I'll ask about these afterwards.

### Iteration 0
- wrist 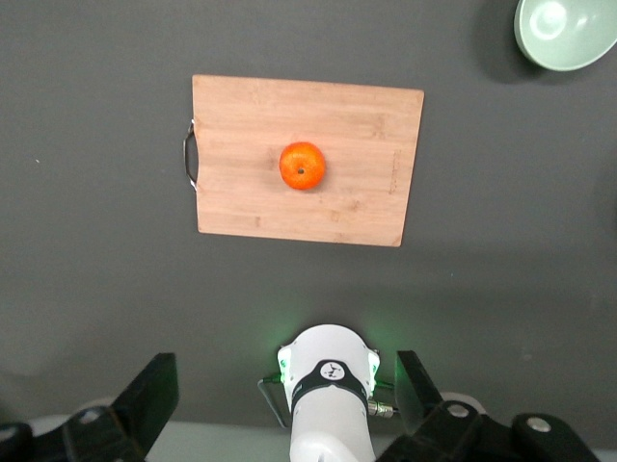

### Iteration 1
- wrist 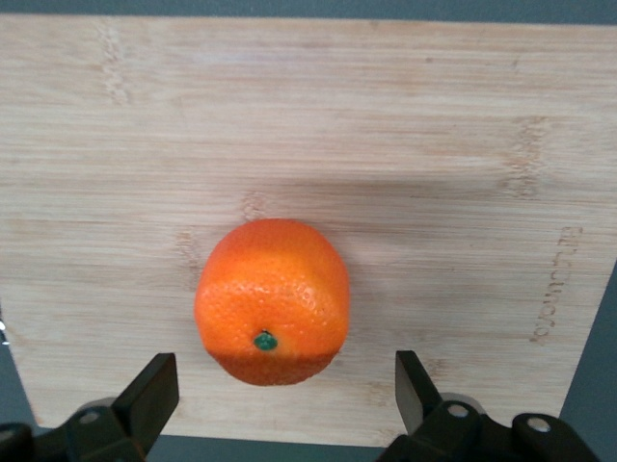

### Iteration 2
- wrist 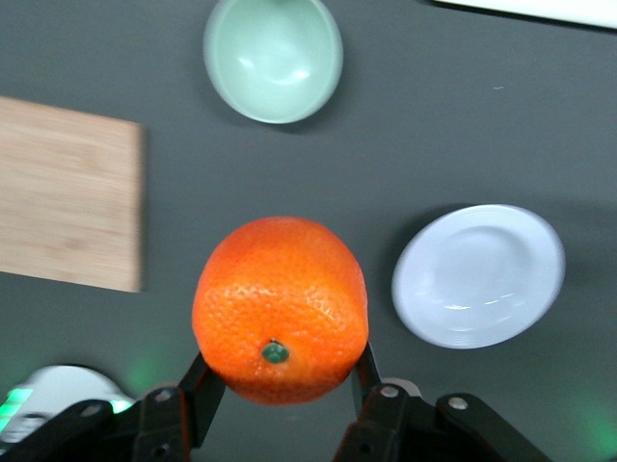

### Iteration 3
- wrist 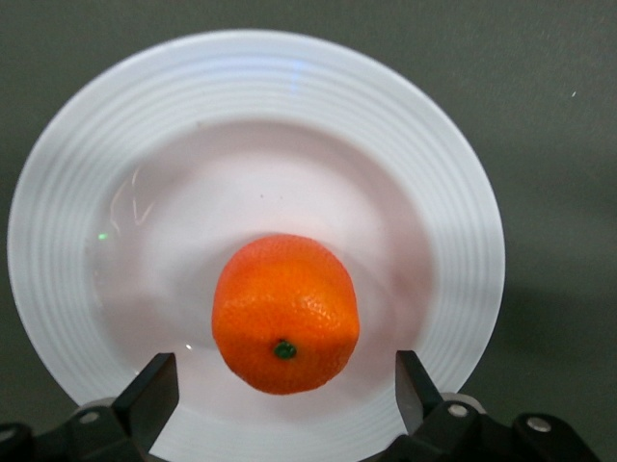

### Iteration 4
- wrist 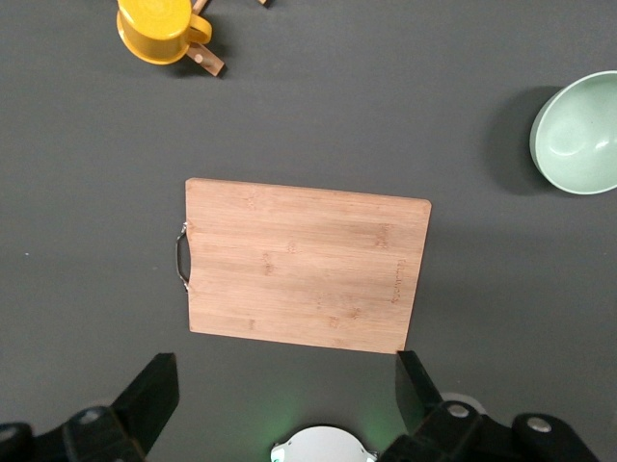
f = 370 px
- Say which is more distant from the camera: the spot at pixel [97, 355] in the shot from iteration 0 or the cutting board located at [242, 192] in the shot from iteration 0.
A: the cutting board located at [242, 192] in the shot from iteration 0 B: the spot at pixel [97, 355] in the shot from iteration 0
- B
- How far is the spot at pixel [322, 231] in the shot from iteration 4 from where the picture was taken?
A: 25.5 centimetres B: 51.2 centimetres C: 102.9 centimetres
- B
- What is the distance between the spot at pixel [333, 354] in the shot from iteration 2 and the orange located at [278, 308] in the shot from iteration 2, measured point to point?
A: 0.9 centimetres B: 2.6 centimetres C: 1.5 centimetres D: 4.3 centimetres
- B
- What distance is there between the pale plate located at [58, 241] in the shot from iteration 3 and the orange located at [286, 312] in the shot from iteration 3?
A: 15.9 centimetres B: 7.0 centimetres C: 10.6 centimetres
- C
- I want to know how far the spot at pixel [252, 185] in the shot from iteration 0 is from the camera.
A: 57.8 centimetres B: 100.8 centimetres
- A
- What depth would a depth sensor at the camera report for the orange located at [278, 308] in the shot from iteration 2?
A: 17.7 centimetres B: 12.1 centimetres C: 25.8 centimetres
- B
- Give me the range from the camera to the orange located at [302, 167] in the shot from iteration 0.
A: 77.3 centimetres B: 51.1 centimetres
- B
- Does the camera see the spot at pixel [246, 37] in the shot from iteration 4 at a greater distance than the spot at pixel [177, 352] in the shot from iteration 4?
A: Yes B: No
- B
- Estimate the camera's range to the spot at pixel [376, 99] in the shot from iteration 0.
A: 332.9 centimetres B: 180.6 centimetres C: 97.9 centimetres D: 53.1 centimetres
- D
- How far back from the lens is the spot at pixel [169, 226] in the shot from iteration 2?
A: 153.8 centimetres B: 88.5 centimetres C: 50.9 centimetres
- C
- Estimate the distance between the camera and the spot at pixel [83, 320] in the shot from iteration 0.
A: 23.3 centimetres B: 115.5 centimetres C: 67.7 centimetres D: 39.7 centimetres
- C
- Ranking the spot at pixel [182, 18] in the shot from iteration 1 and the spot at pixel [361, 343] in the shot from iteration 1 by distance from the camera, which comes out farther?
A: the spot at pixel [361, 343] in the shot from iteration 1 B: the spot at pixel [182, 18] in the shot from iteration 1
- A
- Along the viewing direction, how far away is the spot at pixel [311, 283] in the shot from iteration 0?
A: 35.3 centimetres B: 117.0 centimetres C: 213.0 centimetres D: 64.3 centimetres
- D
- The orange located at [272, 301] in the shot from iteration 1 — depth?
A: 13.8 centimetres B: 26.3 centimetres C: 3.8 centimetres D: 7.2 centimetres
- A
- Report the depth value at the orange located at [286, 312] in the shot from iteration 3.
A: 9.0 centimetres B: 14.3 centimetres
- B
